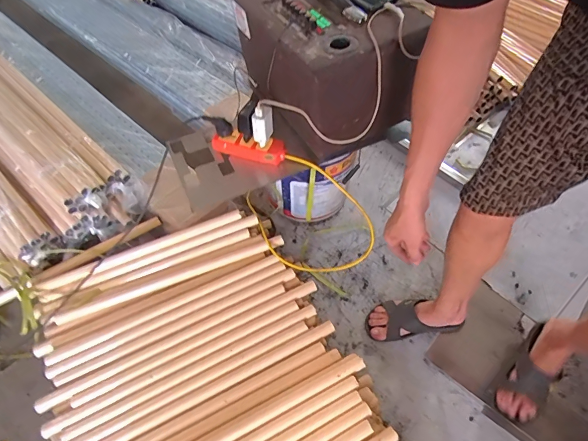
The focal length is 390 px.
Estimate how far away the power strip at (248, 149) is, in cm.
83.8
